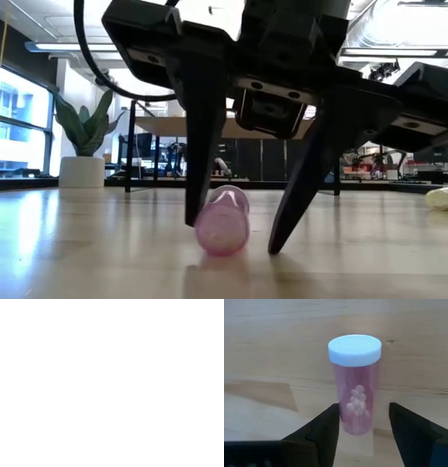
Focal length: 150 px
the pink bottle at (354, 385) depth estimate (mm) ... 87
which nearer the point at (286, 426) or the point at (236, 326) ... point at (236, 326)
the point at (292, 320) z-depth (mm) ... 94
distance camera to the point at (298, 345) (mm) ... 103
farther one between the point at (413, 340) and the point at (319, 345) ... point at (319, 345)
